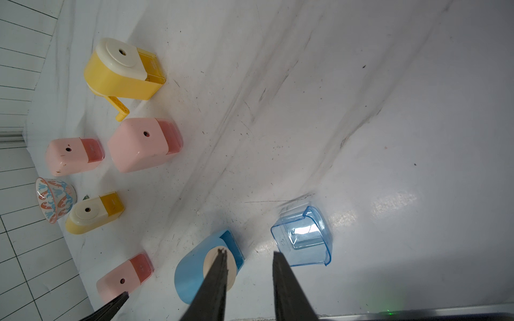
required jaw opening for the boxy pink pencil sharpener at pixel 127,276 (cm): 6
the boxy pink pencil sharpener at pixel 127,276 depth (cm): 36
